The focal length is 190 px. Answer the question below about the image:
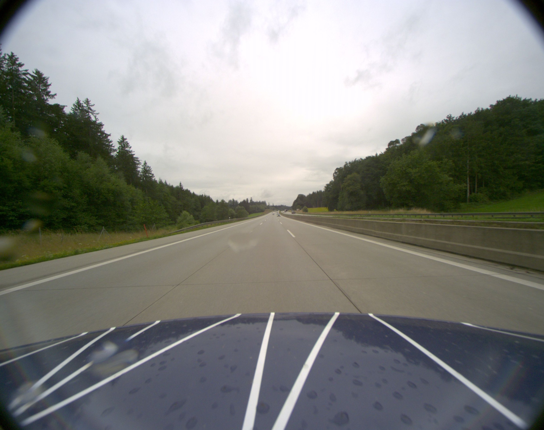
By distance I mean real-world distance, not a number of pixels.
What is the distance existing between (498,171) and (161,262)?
88.8 metres

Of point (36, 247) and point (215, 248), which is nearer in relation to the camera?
point (215, 248)

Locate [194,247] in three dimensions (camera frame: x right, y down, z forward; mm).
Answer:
(-4390, 1687, 10674)

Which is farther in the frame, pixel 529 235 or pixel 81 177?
pixel 81 177

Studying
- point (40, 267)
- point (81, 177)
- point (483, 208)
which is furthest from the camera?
point (483, 208)

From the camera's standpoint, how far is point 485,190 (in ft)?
194

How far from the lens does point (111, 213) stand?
110 ft

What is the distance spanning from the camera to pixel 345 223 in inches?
668

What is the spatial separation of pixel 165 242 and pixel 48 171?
24910 mm

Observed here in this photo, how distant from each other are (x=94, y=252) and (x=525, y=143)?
3859 inches

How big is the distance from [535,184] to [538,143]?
460 inches

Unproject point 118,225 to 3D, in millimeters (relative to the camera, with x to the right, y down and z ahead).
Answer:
(-29670, 1648, 36561)

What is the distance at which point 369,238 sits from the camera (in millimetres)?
11838

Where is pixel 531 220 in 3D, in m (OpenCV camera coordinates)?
(23.72, 0.30, 17.54)

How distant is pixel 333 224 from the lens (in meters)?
20.4

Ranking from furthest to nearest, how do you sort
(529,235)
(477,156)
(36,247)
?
(477,156), (36,247), (529,235)

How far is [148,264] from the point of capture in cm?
707

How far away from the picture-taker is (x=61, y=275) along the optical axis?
6.07 metres

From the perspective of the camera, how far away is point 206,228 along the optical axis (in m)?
25.2

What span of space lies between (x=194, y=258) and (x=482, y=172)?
284 feet

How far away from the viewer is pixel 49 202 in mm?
23051

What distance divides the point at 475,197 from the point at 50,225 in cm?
9712
